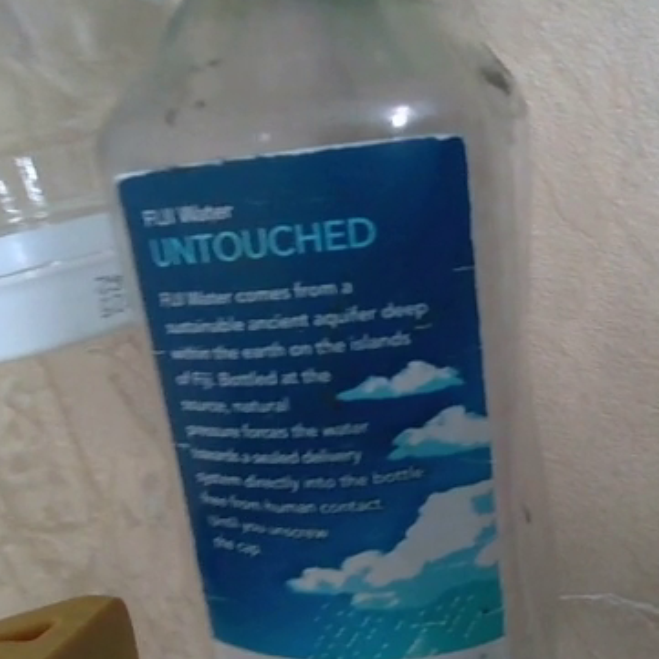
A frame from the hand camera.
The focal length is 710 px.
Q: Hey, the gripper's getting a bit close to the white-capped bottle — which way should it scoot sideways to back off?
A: right
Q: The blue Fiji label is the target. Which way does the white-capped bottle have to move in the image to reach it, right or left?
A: right
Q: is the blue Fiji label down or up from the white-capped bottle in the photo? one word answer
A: down
